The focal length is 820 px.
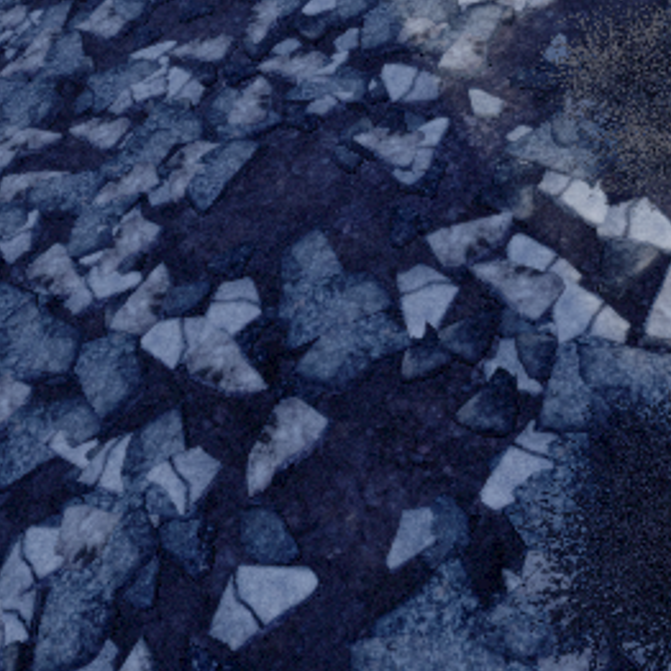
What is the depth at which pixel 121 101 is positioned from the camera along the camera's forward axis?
6.07 meters

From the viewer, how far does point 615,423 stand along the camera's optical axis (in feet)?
12.4

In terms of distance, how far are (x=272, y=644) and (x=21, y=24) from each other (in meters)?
5.82

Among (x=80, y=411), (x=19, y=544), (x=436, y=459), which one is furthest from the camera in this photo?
(x=80, y=411)

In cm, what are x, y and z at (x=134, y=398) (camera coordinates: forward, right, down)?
(459, -108, 31)

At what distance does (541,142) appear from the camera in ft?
15.6

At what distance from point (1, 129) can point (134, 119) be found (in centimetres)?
108

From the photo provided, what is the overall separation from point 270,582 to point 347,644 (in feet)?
1.50

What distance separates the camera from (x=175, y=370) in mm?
4639

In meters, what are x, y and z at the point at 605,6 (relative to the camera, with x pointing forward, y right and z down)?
(4.87, 1.71, -2.08)

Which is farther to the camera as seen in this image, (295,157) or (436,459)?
(295,157)

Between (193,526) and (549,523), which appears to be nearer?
(549,523)

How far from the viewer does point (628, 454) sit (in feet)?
11.1

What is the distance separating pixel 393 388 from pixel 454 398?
33 centimetres

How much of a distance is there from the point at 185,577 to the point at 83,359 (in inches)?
57.9

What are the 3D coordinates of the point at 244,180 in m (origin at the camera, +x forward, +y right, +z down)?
(5.37, -0.59, -1.04)

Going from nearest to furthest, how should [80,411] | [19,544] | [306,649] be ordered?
[306,649]
[19,544]
[80,411]

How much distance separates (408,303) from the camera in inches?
173

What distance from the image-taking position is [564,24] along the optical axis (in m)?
5.35

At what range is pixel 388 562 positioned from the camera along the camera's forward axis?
3752 millimetres

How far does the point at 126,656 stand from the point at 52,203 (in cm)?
305

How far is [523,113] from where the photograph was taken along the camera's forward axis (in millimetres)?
5012
